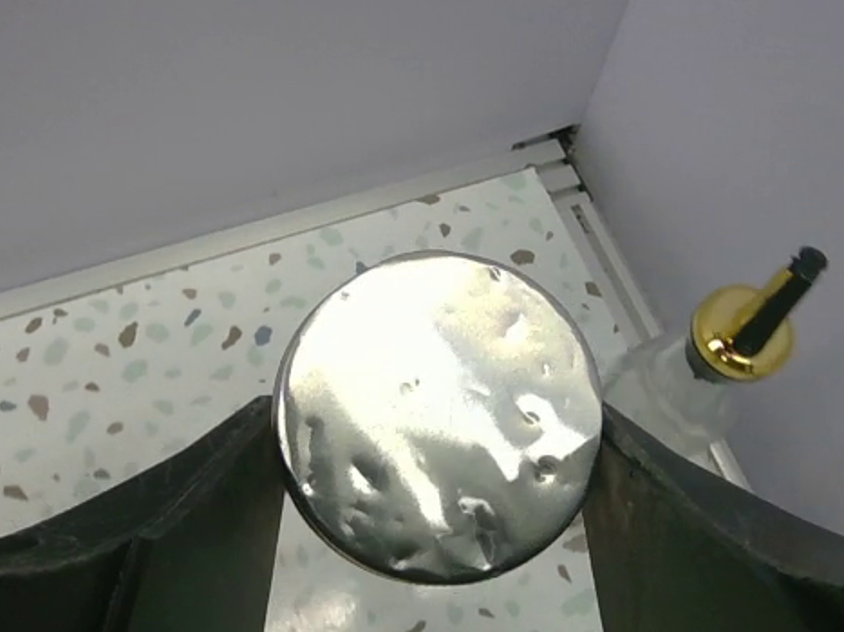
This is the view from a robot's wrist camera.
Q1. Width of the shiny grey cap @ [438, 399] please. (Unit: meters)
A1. Close to 0.054 m.

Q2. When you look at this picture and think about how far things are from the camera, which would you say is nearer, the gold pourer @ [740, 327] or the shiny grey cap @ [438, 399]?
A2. The shiny grey cap is closer to the camera.

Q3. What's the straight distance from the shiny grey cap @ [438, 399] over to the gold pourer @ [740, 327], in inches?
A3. About 6.3 in, straight-line.

